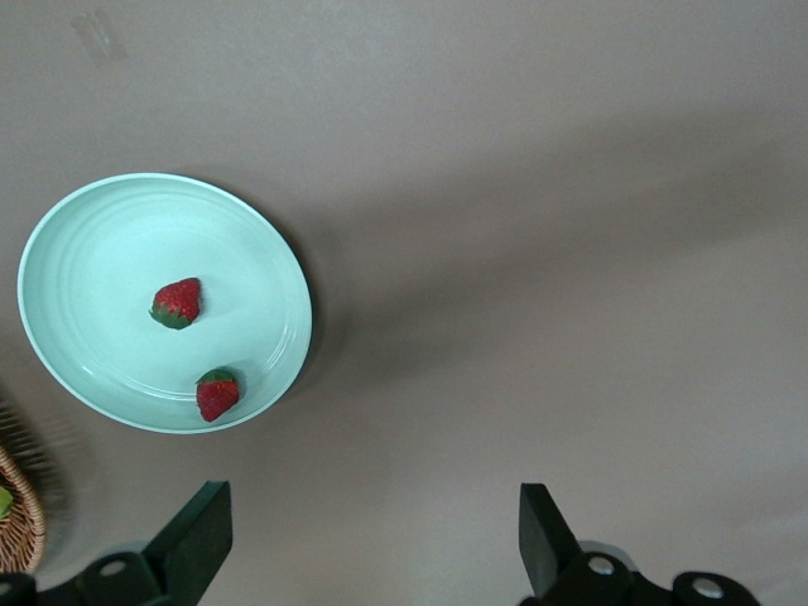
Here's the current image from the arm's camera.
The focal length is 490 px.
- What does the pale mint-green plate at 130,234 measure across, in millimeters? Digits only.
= 197
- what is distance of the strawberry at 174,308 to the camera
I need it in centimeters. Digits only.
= 34.0
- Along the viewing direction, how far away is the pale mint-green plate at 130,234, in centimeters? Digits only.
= 34.6
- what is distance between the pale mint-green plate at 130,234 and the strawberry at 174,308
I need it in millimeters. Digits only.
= 64
